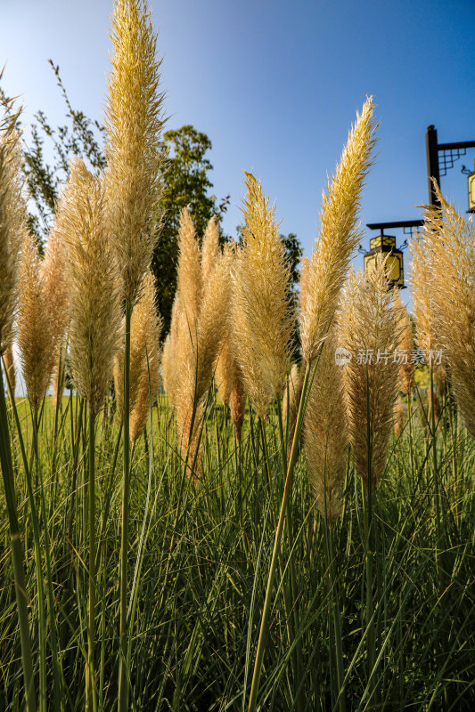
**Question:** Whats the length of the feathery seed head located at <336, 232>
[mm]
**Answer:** The real-world length of the feathery seed head located at <336, 232> comes to approximately 474 mm.

